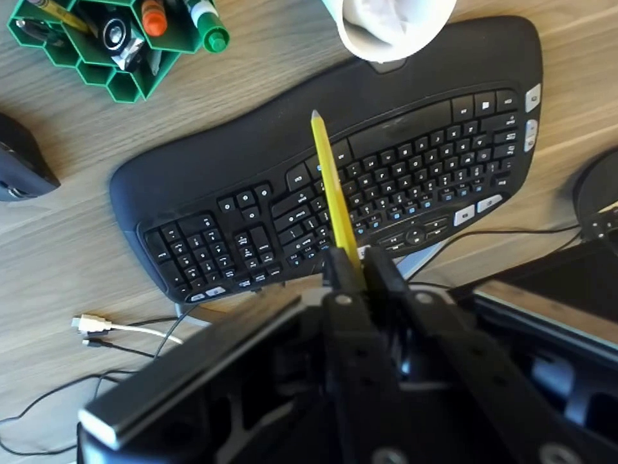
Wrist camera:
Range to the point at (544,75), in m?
0.548 m
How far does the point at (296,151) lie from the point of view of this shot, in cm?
47.4 cm
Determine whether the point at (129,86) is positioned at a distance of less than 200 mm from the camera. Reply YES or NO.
NO
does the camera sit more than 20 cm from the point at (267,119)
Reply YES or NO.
YES
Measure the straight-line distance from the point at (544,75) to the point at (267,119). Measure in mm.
322 mm
